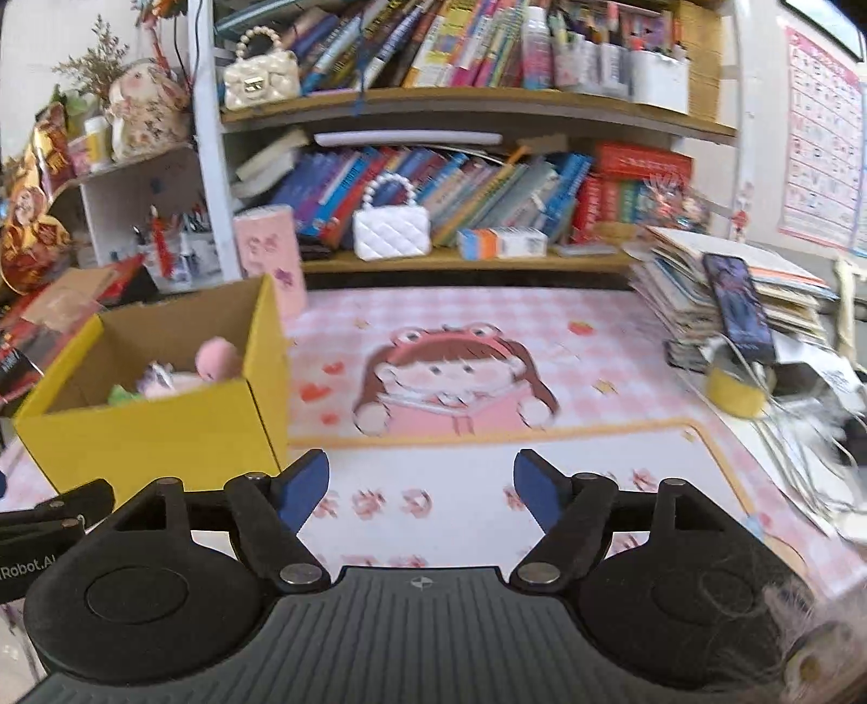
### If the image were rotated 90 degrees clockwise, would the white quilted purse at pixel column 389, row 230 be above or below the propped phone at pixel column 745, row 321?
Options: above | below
above

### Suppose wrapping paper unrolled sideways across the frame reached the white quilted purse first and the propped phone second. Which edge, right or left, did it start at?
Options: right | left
left

